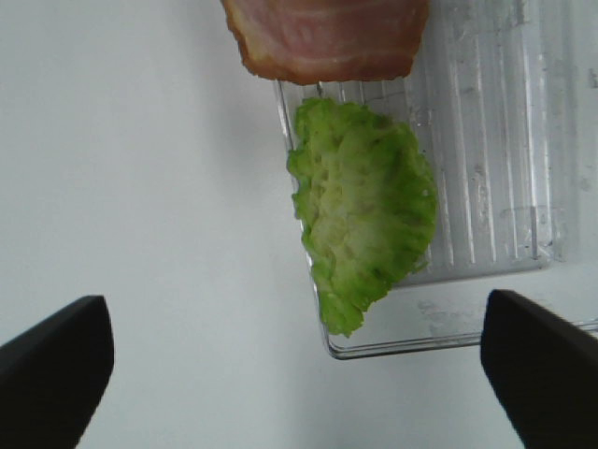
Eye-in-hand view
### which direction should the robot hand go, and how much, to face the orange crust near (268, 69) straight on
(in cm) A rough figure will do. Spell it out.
Left by one centimetre and up by six centimetres

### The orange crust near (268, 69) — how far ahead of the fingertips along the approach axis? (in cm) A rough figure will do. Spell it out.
Seven centimetres

